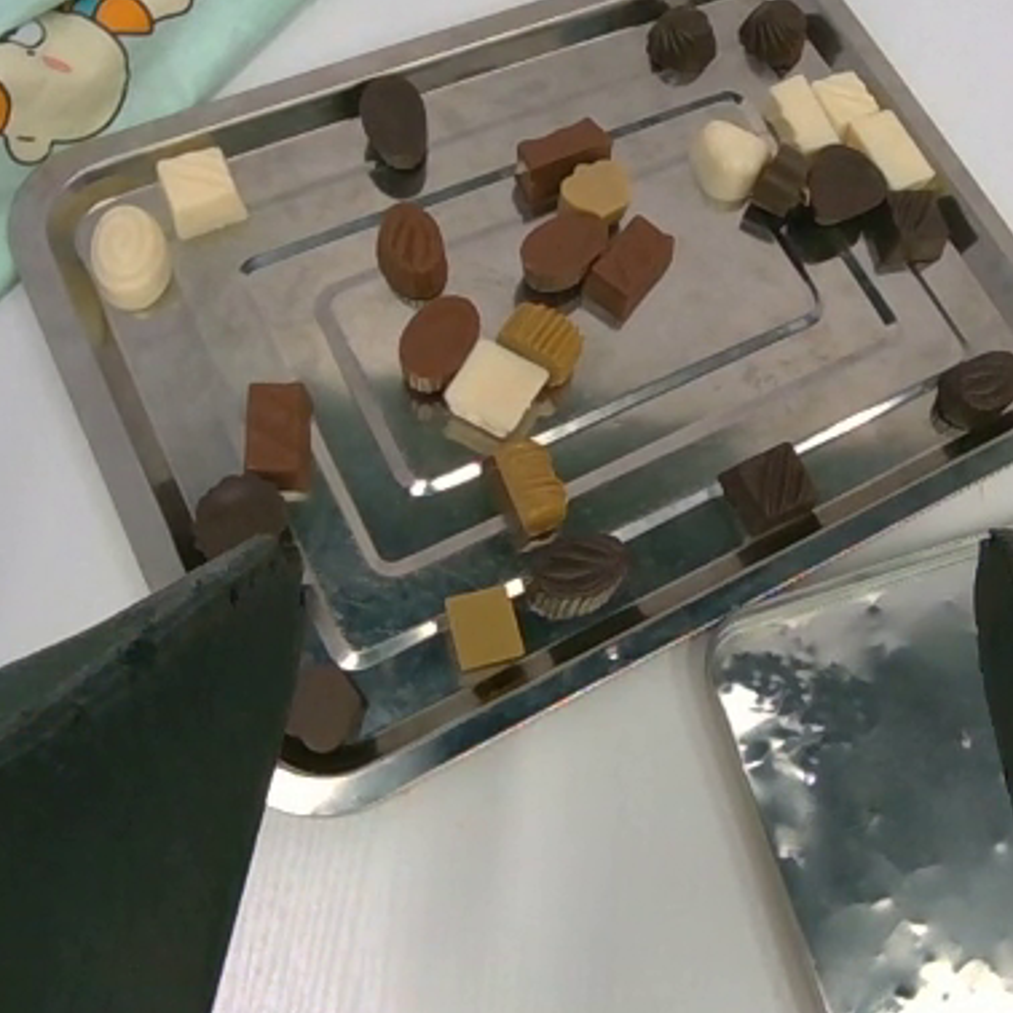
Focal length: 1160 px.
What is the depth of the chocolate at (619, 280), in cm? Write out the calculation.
Real size: about 3.6 cm
Edges: (598, 307), (658, 232)
Size in pixels = sqrt((658 - 598)^2 + (307 - 232)^2) = 96 px
Depth = focal length * real size / size in pixels = 1160 * 3.6 / 96 = 43.5 cm
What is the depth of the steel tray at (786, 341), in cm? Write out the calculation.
Real size: about 34.5 cm
Edges: (127, 525), (920, 109)
Size in pixels = sqrt((920 - 127)^2 + (525 - 109)^2) = 895 px
Depth = focal length * real size / size in pixels = 1160 * 34.5 / 895 = 44.7 cm
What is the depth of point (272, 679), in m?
0.135
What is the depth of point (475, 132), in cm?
45.8
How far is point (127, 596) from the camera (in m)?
0.367
